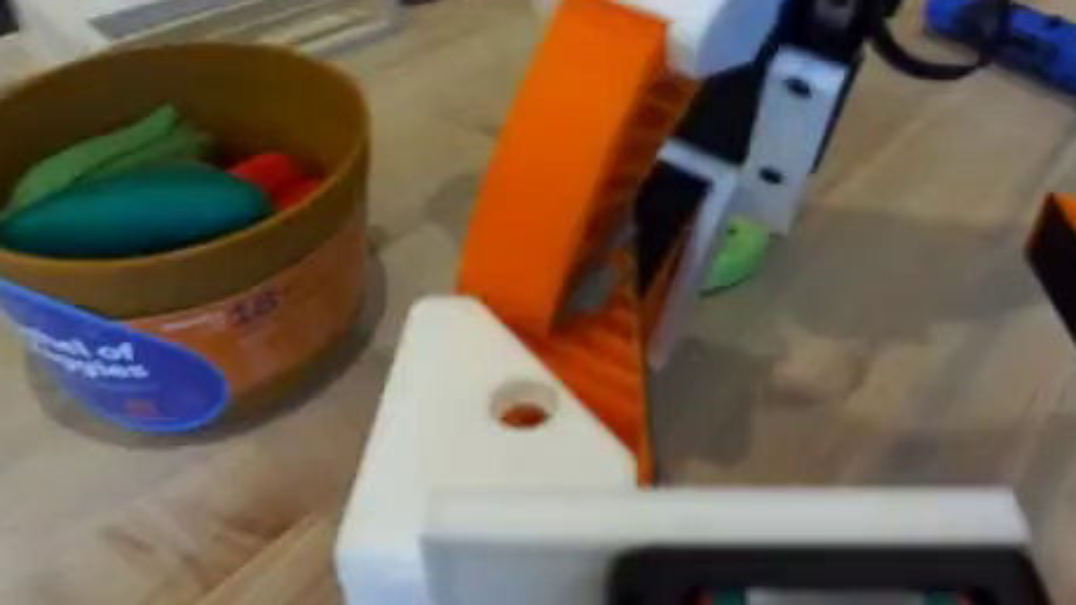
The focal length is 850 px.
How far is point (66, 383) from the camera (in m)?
0.298
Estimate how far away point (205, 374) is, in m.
0.291
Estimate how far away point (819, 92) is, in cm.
22.0
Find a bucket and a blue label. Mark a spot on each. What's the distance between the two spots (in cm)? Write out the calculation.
Bucket: pixel (176, 336), depth ≈ 27.4 cm
Blue label: pixel (134, 378), depth ≈ 28.4 cm
Difference across the image ≈ 2.5 cm
Depth difference = 28.4 − 27.4 = 1.0 cm
Total distance = √(difference across the image² + depth difference²) = √(2.5² + 1.0²) = 2.7 cm
